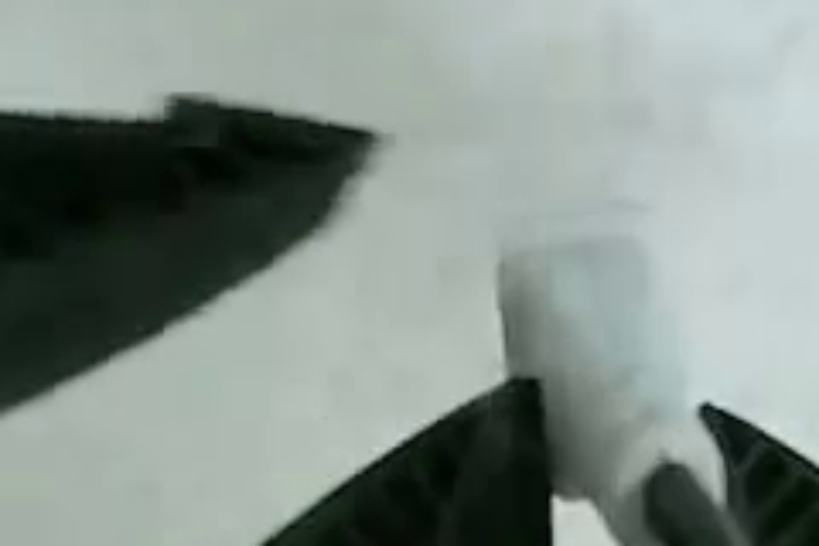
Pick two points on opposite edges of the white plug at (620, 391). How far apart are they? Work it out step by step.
Actual span ~ 1.3 cm
Endpoints: (548, 420), (684, 366)
Apparent span = sqrt((684 - 548)**2 + (420 - 366)**2) = 146 px
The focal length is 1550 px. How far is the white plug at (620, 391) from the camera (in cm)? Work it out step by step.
Distance from the camera = focal length * actual span / apparent span = 1550 * 1.3 / 146 = 13.8 cm
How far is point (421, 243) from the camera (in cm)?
26.6
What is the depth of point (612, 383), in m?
0.13
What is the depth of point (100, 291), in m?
0.10
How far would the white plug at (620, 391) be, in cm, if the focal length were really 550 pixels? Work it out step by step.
Distance from the camera = focal length * actual span / apparent span = 550 * 1.3 / 146 = 4.9 cm
